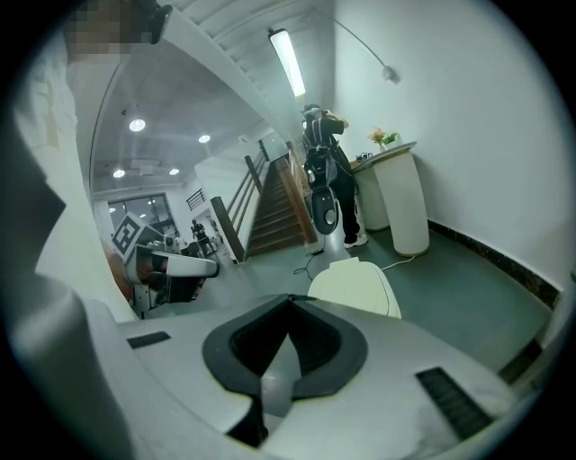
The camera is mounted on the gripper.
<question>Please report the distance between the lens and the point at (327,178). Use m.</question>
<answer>About 1.2 m</answer>
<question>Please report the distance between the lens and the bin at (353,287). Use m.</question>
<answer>About 0.3 m</answer>
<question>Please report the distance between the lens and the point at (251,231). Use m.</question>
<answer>About 3.1 m</answer>
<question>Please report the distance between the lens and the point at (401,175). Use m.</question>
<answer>About 0.7 m</answer>
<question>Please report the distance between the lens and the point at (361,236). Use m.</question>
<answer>About 1.4 m</answer>
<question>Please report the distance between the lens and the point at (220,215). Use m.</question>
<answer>About 2.4 m</answer>
